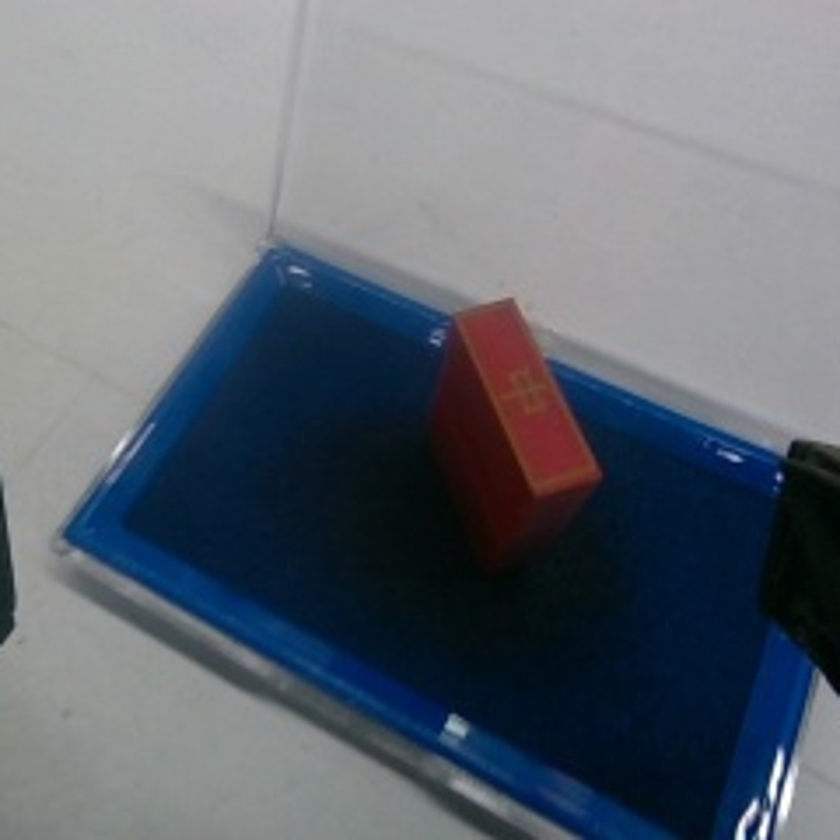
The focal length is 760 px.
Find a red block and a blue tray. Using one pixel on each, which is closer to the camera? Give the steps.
Red block: at (512, 449), depth ~ 10.9 cm
Blue tray: at (596, 673), depth ~ 13.5 cm
Compare the depths: 10.9 < 13.5
Closer to the camera: red block
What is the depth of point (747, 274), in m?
0.191
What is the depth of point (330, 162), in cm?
21.3
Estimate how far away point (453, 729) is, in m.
0.131
